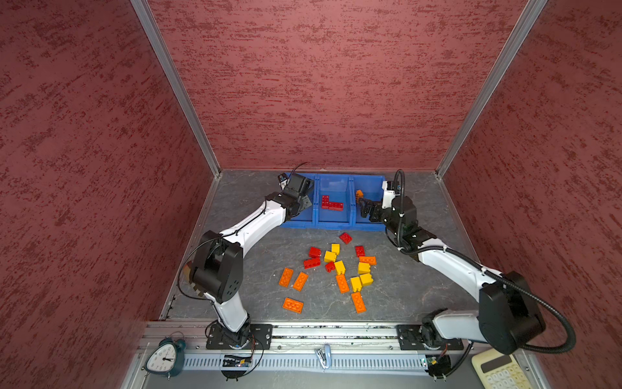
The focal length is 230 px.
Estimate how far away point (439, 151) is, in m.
1.173
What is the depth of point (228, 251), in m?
0.464
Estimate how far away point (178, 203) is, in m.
0.957
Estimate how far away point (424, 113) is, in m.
1.005
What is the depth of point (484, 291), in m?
0.434
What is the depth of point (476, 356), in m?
0.714
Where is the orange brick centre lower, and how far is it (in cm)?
(344, 288), 85.8 cm
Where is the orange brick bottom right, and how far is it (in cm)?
(360, 306), 81.7 cm
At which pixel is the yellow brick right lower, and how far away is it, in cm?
(366, 279), 85.6 cm
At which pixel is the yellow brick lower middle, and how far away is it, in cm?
(355, 282), 85.1 cm
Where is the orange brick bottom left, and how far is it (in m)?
(288, 303), 0.819 m
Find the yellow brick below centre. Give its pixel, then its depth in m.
(340, 268), 0.886 m
